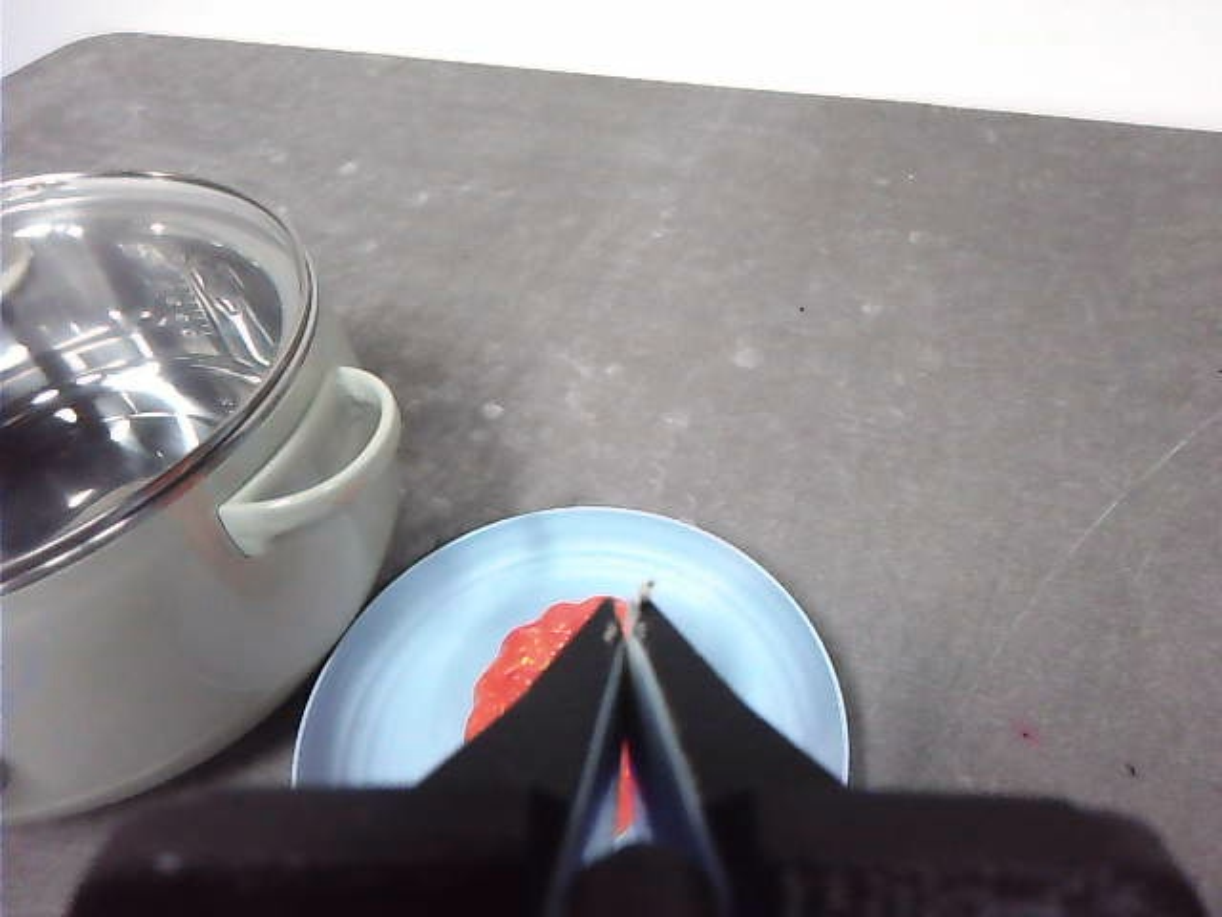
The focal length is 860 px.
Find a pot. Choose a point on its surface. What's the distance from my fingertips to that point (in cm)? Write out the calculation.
Where the fingertips would meet: pixel (625, 622), depth ≈ 13.4 cm
Pot: pixel (201, 491), depth ≈ 26.5 cm
Forward = object depth − fingertip depth = 26.5 − 13.4 = 13.1 cm
Right of the fingertips ≈ -13.0 cm
Down from the fingertips ≈ -1.5 cm
Straight-line distance = √(forward² + right² + down²) = √(13.1² + (-13.0)² + (-1.5)²) = 18.5 cm
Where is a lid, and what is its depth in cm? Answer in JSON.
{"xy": [159, 304], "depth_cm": 39.9}
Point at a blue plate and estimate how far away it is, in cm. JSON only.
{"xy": [388, 707], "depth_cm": 34.6}
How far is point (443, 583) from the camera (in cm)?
37.1
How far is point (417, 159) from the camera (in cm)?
66.4
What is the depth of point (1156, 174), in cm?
59.1
